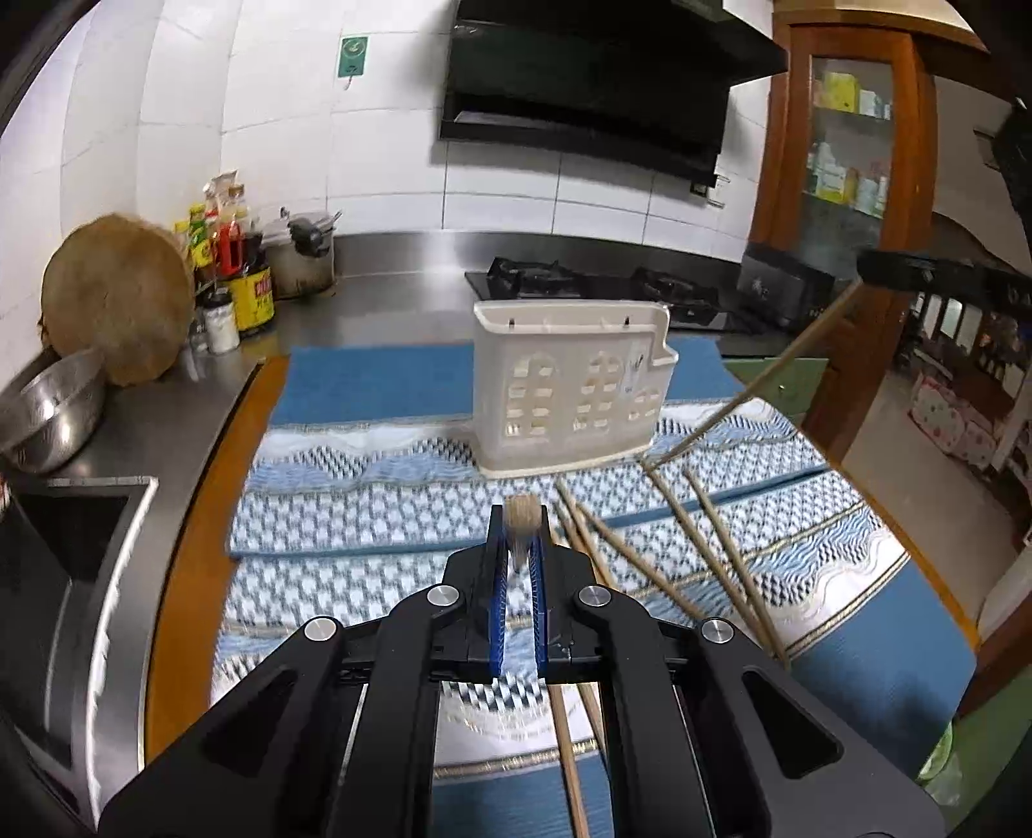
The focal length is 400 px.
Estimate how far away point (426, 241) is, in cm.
100.4
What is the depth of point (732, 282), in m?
1.354
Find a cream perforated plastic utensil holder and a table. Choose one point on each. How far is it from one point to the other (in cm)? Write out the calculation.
Cream perforated plastic utensil holder: pixel (571, 397), depth ≈ 33.4 cm
Table: pixel (362, 516), depth ≈ 30.0 cm
Offset in the image plane ≈ 19.8 cm
Depth offset = 33.4 - 30.0 = 3.4 cm
Straight-line distance = √(offset in the image plane² + depth offset²) = √(19.8² + 3.4²) = 20.1 cm
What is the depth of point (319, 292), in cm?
83.5
